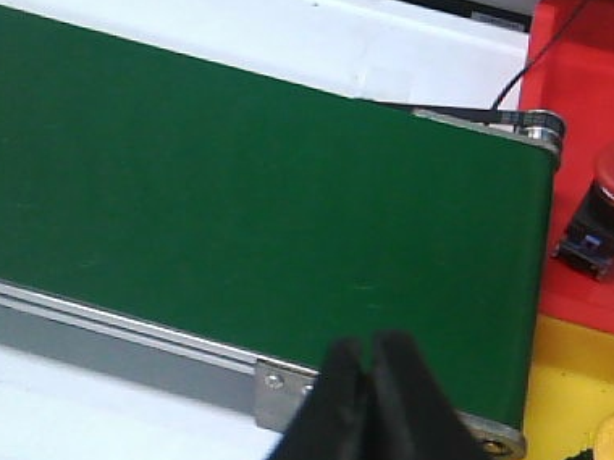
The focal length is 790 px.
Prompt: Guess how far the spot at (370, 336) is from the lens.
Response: The estimated depth of the spot at (370, 336) from the camera is 12.8 inches.

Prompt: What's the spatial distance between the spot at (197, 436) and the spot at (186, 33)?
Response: Straight-line distance, the spot at (197, 436) to the spot at (186, 33): 10.5 inches.

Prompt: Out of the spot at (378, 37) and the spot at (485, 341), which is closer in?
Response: Measured from the camera, the closer of the spot at (378, 37) and the spot at (485, 341) is the spot at (485, 341).

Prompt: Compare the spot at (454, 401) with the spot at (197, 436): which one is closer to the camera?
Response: Looking at the spot at (454, 401) and the spot at (197, 436), what sits nearer the lens is the spot at (454, 401).

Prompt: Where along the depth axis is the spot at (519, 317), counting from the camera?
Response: From the viewpoint of this photo, the spot at (519, 317) is 13.5 inches away.

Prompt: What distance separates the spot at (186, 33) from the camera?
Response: In camera coordinates, the spot at (186, 33) has a depth of 20.5 inches.

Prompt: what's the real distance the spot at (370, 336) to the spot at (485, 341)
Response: Going straight from the spot at (370, 336) to the spot at (485, 341) covers 2.0 inches.

